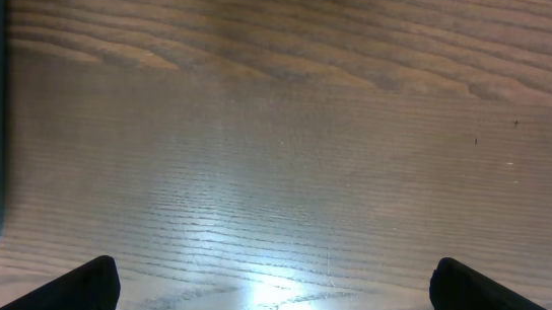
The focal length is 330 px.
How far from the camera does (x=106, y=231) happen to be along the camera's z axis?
0.277 metres

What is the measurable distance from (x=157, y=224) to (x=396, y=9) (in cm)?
26.6

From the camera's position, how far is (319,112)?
0.903 ft

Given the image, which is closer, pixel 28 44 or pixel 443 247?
pixel 28 44

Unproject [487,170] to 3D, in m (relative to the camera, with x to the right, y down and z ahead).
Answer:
(0.186, 0.014, 0.289)

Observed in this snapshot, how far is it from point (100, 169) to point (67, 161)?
28 millimetres

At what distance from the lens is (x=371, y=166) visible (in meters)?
0.283

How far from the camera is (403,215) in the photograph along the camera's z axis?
29.0cm

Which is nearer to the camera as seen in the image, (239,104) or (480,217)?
(239,104)

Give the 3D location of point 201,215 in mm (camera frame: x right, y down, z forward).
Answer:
(-64, 52, 280)

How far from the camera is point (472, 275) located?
8.0 centimetres

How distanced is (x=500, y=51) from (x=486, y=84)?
30 mm

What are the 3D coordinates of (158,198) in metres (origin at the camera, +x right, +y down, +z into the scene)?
(-0.099, 0.036, 0.276)

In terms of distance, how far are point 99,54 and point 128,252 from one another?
0.166 meters

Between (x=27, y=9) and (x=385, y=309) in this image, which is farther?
(x=385, y=309)

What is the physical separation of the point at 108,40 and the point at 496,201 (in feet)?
1.172

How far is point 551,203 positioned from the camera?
29.6cm

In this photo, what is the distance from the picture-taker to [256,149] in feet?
0.905

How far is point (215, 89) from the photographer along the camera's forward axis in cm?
26.8

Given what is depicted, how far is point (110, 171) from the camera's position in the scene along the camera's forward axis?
0.271 meters

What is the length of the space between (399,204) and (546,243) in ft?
0.480
